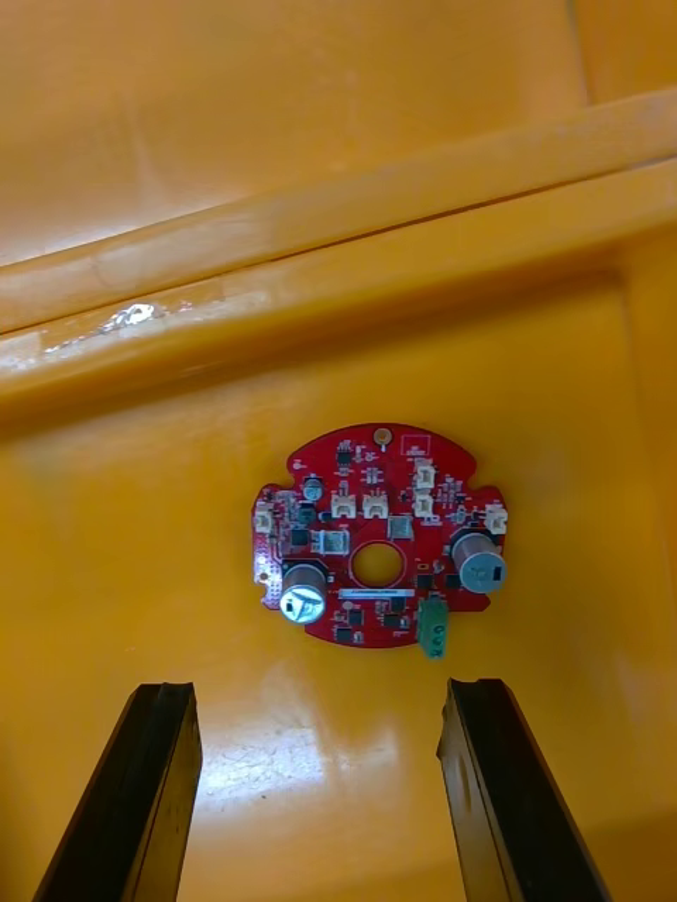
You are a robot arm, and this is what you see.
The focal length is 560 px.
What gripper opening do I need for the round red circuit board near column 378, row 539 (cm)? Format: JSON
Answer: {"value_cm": 8.6}
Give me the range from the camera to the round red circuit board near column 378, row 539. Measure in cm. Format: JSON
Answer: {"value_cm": 19.9}
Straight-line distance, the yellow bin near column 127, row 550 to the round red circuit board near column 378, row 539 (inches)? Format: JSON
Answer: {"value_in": 3.7}
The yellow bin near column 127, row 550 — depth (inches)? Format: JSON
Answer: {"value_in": 8.3}
